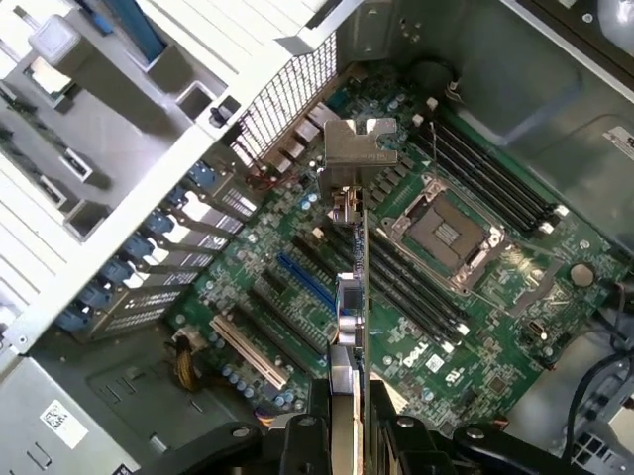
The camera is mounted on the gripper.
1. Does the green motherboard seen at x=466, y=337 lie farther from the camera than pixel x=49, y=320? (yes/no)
Yes.
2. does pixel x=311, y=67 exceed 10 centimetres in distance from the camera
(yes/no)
Yes.
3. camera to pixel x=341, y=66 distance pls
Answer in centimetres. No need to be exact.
Roughly 33 centimetres.
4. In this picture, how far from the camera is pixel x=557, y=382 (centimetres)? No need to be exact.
Roughly 34 centimetres.
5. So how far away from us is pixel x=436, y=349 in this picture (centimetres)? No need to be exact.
Roughly 34 centimetres.
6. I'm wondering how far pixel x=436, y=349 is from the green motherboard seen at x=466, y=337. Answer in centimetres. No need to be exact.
Roughly 3 centimetres.
